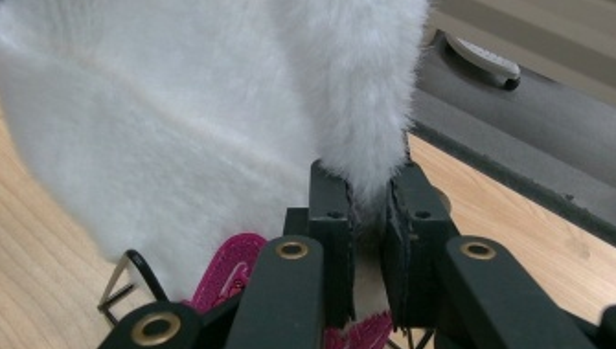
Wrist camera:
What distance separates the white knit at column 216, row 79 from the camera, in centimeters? Maybe 13.1cm.
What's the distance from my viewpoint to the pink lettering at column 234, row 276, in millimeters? About 117mm.
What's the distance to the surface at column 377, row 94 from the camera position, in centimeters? It's roughly 8.9cm from the lens.
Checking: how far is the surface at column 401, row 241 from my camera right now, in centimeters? Looks like 8.0cm.
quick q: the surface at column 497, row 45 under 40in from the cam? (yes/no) no
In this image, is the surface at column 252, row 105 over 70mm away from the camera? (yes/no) yes
